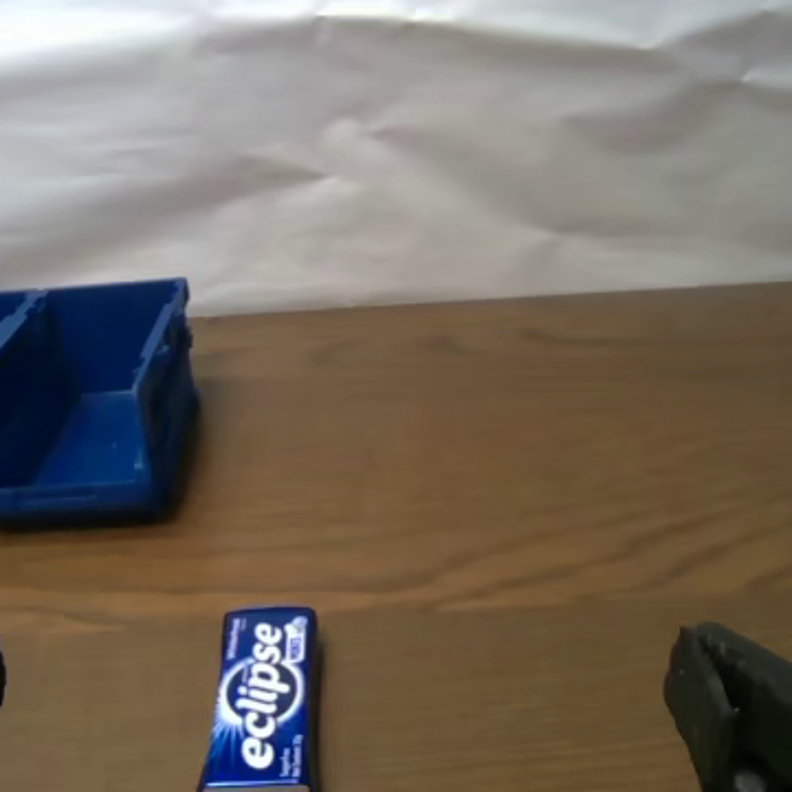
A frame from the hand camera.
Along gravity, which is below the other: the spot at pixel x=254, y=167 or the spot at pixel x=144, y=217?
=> The one that's lower is the spot at pixel x=144, y=217.
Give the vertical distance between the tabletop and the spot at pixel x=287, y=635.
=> Measured up from the tabletop, the spot at pixel x=287, y=635 is at 2.2 cm.
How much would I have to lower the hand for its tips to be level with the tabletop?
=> To bring its tips level with the tabletop, the hand must descend 16.6 cm.
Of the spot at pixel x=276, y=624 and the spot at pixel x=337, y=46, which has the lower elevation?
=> Of the spot at pixel x=276, y=624 and the spot at pixel x=337, y=46, the spot at pixel x=276, y=624 is lower.
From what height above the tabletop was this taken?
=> The camera is 24.3 cm above the tabletop.
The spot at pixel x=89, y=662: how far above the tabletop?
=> Measured up from the tabletop, the spot at pixel x=89, y=662 is at 0.0 cm.
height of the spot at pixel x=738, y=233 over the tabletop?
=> Relative to the tabletop, the height of the spot at pixel x=738, y=233 is 5.0 cm.
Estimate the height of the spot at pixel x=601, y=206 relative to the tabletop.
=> The spot at pixel x=601, y=206 is 8.0 cm above the tabletop.
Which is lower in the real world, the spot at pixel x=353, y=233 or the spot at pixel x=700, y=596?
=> Of the spot at pixel x=353, y=233 and the spot at pixel x=700, y=596, the spot at pixel x=700, y=596 is lower.
